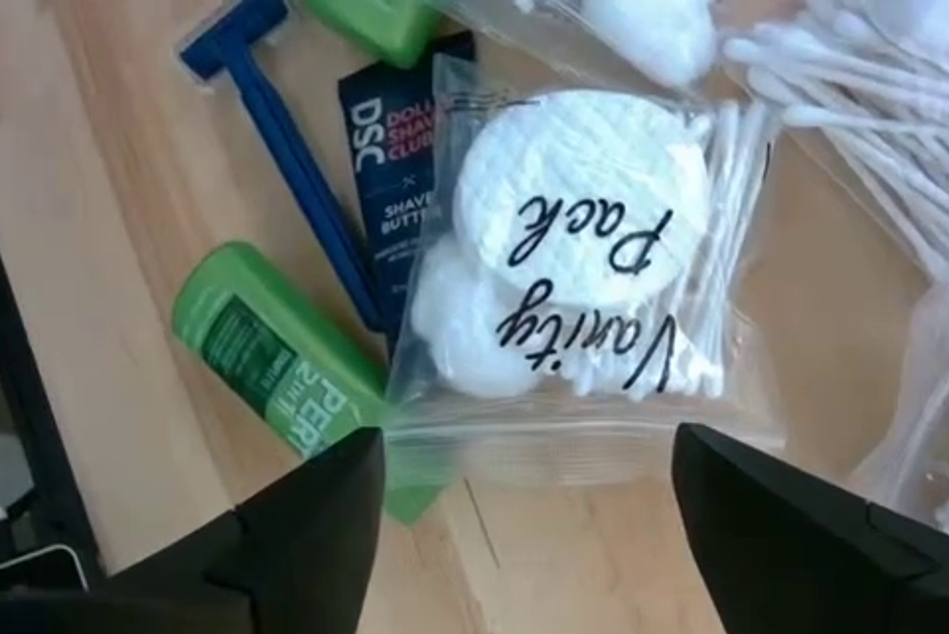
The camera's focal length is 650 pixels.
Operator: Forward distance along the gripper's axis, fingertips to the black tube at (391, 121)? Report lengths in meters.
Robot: 0.107 m
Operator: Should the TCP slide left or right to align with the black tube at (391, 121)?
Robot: left
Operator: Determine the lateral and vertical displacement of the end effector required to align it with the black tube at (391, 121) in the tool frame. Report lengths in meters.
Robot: left 0.038 m / up 0.053 m
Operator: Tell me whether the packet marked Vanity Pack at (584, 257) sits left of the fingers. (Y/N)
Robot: N
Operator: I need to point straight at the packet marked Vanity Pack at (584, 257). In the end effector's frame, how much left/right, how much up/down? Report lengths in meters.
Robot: right 0.013 m / up 0.023 m
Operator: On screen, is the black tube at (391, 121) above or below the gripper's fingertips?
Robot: above
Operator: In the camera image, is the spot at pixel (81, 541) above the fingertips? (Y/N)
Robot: N
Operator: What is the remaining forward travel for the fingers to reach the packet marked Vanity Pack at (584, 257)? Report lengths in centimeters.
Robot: 5.3 cm
